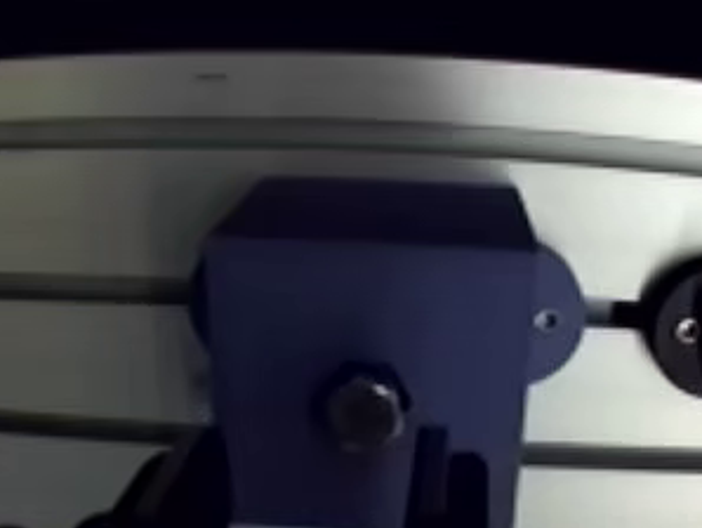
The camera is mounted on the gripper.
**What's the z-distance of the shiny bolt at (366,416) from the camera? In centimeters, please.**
About 20.2 centimeters

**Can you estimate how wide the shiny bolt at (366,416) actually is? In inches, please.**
About 0.7 inches

